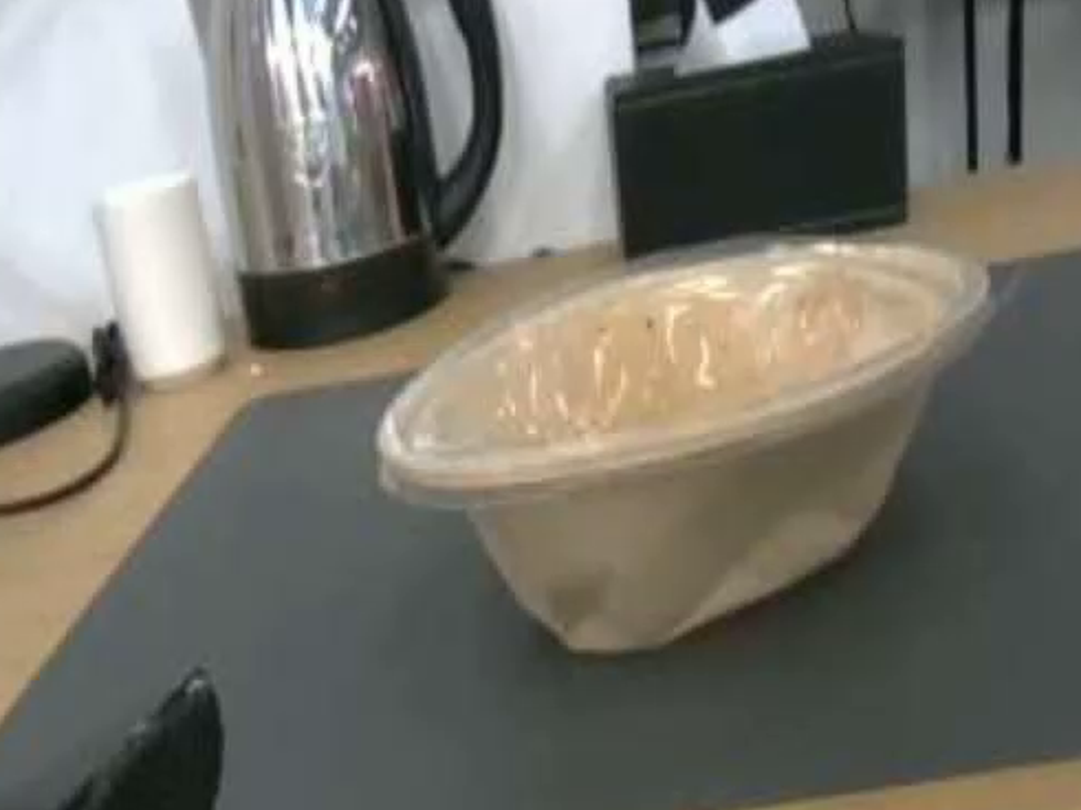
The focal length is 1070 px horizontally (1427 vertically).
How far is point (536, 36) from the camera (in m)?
0.81
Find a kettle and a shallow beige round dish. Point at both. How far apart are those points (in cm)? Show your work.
Kettle: at (344, 208), depth: about 71.2 cm
Shallow beige round dish: at (674, 439), depth: about 28.0 cm
Difference in the image plane: about 23.5 cm
Depth difference = 71.2 - 28.0 = 43.2 cm
Distance = sqrt(difference in the image plane^2 + depth difference^2) = sqrt(23.5^2 + 43.2^2) = 49.2 cm
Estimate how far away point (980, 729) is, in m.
0.28
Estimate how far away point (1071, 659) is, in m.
0.30
